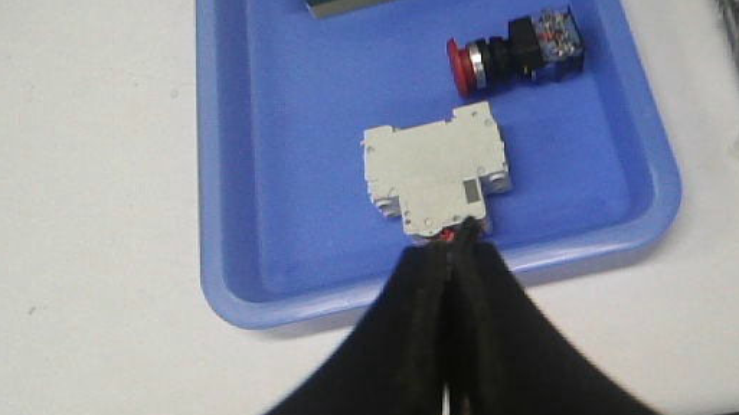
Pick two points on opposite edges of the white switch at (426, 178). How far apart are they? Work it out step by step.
Actual size ≈ 7.4 cm
Edges: (370, 193), (505, 159)
Size in the image = √((505 − 370)² + (193 − 159)²) = 139 px
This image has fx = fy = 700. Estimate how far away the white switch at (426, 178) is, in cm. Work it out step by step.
Depth = focal length × actual size / size in the image = 700 × 7.4 / 139 = 37.3 cm
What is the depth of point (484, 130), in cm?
37.9
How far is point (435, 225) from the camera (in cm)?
36.1
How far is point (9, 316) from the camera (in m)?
0.427
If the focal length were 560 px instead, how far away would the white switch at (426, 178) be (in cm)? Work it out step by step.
Depth = focal length × actual size / size in the image = 560 × 7.4 / 139 = 29.8 cm
